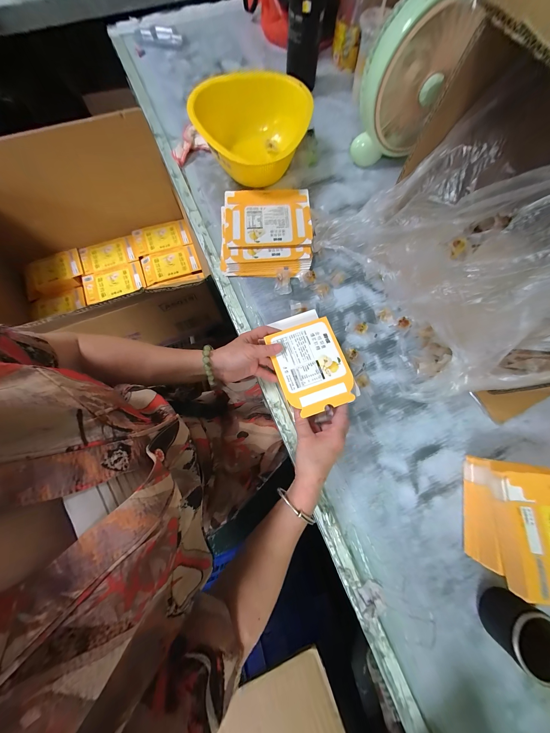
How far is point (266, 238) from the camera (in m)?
0.454
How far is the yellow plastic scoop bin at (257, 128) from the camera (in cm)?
48.1
